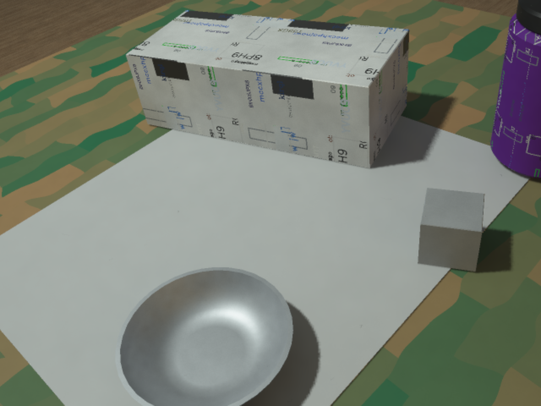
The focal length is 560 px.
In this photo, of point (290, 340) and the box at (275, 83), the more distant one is the box at (275, 83).
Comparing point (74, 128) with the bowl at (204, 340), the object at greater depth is point (74, 128).
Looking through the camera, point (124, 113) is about 25.0 inches away.
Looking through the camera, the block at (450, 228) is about 14.9 inches away.
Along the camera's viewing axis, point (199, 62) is 20.5 inches out.
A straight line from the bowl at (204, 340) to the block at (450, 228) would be 7.2 inches long.
